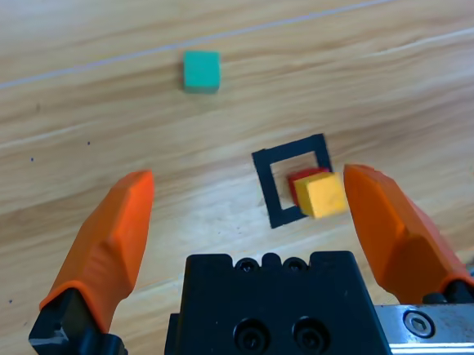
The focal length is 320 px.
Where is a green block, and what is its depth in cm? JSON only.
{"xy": [202, 70], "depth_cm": 36.2}
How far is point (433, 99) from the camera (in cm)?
45.3
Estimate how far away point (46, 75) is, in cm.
37.5
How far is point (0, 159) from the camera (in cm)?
36.9
